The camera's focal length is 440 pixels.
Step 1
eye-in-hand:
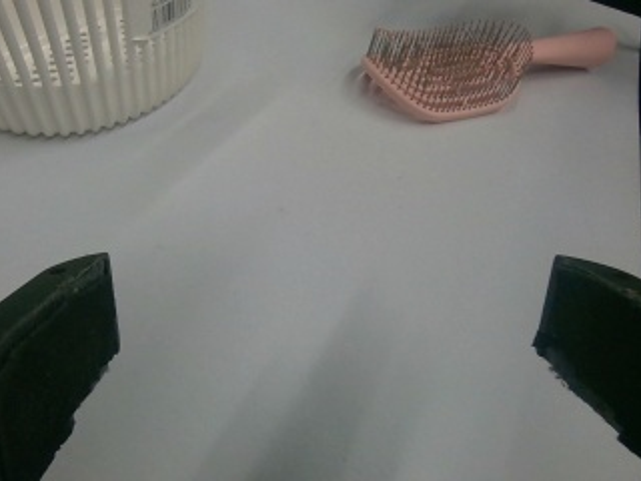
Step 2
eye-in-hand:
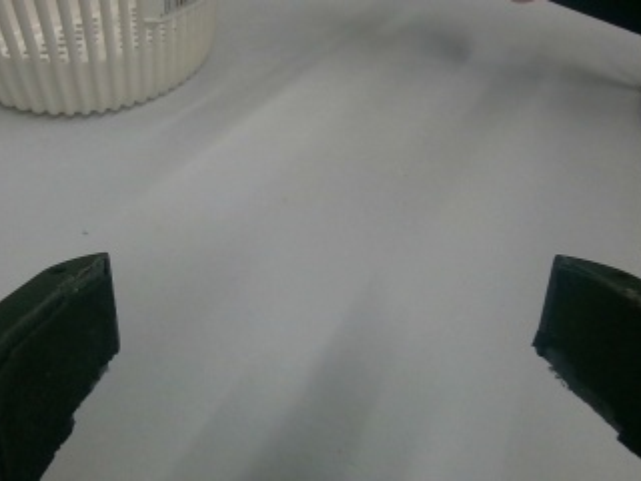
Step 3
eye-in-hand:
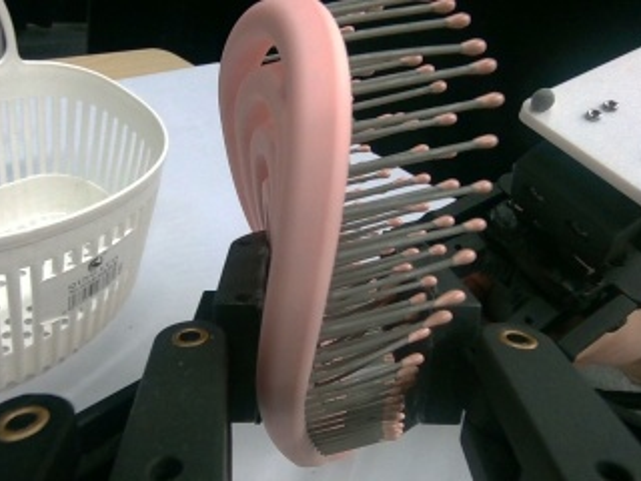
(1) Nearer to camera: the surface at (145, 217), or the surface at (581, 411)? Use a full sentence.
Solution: Of the surface at (145, 217) and the surface at (581, 411), nearest the camera position is the surface at (581, 411).
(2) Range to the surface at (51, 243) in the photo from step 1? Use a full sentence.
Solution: The distance between the lens and the surface at (51, 243) in the photo from step 1 is 17.5 centimetres.
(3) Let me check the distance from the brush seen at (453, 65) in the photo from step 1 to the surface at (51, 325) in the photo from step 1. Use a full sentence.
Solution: The brush seen at (453, 65) in the photo from step 1 and the surface at (51, 325) in the photo from step 1 sit about 31.2 centimetres from each other.
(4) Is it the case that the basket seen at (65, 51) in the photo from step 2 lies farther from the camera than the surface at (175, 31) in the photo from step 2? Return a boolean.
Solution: False
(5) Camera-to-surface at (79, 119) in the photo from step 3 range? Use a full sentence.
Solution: The range from the camera to the surface at (79, 119) in the photo from step 3 is 24.7 centimetres.
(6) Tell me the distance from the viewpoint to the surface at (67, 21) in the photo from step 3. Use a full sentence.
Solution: The camera is separated from the surface at (67, 21) in the photo from step 3 by 203.6 centimetres.
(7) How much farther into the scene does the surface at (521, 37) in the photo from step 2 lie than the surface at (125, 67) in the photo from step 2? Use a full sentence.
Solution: The camera's distance to the surface at (521, 37) in the photo from step 2 is greater than its distance to the surface at (125, 67) in the photo from step 2 by 21.1 centimetres.
